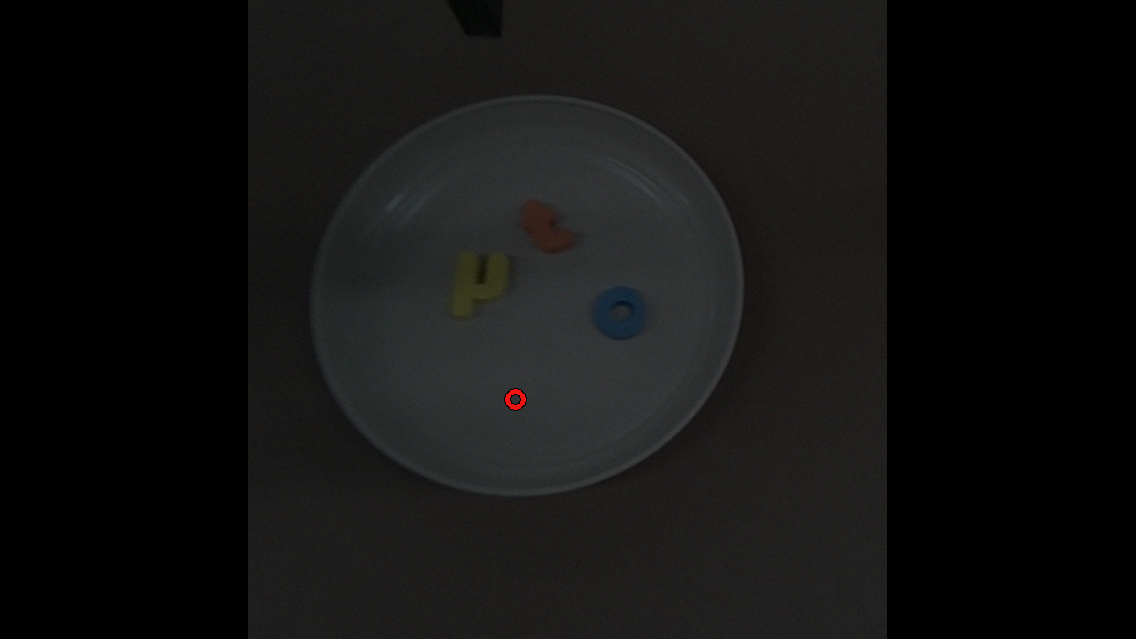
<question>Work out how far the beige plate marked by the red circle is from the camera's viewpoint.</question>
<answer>About 0.334 m.</answer>
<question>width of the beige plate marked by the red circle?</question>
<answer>About 0.198 m.</answer>
